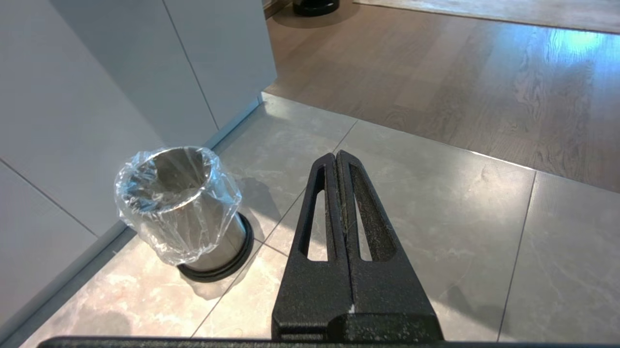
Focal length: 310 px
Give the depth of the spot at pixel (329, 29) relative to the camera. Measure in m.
Roughly 1.639 m from the viewpoint.
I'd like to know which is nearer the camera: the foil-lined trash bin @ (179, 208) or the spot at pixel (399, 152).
It's the foil-lined trash bin @ (179, 208).
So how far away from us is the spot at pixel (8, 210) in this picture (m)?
I'd estimate 0.632 m.
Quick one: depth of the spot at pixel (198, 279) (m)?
It's about 0.795 m away.
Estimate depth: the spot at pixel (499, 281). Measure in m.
The depth is 0.716 m.
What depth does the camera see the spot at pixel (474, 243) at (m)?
I'd estimate 0.783 m.
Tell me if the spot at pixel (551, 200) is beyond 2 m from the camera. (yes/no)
No.
